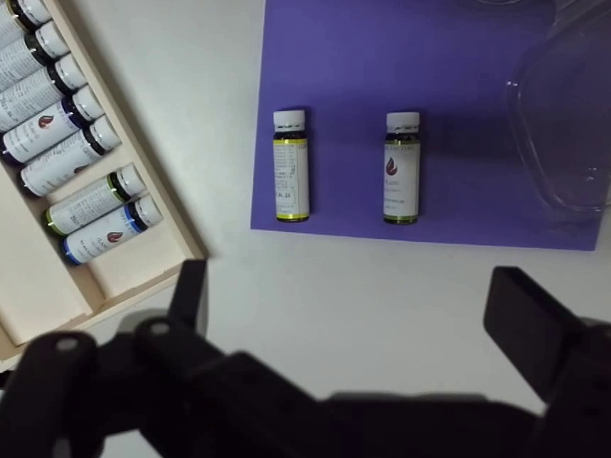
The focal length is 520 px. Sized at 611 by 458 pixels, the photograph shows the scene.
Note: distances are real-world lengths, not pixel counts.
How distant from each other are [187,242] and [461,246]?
8.15 inches

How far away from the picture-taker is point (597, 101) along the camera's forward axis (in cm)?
39.0

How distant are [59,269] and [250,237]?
0.15m

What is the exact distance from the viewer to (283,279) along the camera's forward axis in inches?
16.05

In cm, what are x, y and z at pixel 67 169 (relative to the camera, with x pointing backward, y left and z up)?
(-35.6, 16.9, 4.2)

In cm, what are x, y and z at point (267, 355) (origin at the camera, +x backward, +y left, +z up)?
(-42.1, 3.2, -10.3)

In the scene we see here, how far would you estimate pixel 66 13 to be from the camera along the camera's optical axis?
352mm

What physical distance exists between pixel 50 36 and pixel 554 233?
38.8 centimetres

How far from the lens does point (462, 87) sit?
0.38 m

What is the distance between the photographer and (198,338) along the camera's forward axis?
0.363ft

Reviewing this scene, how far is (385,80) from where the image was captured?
376 millimetres

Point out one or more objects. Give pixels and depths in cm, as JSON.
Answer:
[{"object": "white table", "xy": [293, 306], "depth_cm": 41.3}, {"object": "purple mat", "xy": [349, 58], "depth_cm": 37.1}]

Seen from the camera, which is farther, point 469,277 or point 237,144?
point 469,277

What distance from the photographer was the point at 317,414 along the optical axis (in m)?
0.08

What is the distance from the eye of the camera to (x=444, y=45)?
37.4cm

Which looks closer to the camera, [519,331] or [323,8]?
[519,331]

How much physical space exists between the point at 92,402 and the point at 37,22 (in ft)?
1.05

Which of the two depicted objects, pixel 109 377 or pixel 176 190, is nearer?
pixel 109 377
